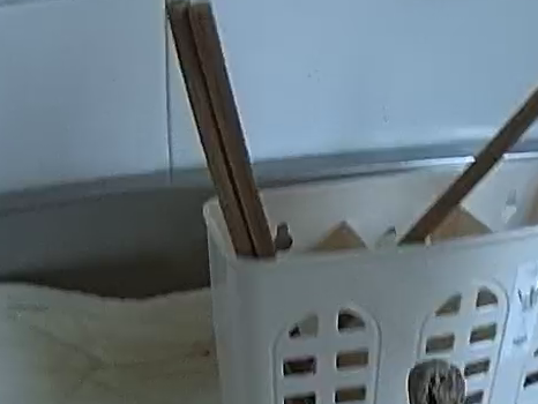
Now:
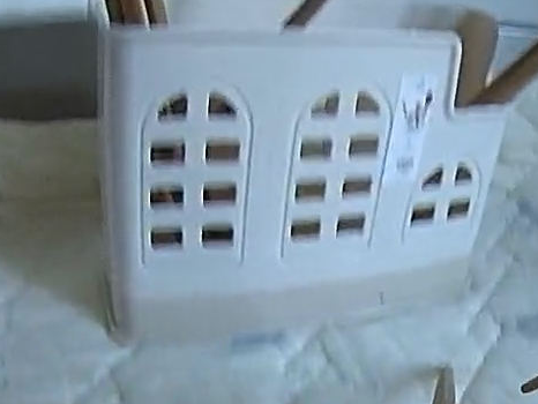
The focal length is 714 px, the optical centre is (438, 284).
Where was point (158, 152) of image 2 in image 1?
[291, 366]
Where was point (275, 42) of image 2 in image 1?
[398, 257]
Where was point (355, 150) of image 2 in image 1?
[475, 339]
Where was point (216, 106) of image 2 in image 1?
[346, 321]
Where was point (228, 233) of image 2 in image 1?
out of view
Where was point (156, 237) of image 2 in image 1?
out of view
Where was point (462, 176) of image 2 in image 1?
out of view
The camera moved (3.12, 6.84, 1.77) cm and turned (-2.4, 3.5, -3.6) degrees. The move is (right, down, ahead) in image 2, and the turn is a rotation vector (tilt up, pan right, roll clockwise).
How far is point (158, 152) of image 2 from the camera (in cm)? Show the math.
Match in image 1: (291, 366)
Lens distortion: too large to triangulate
Depth by eye ≈ 26.0 cm
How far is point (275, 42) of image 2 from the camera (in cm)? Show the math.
Match in image 1: (398, 257)
Lens distortion: too large to triangulate
Depth by eye ≈ 25.3 cm
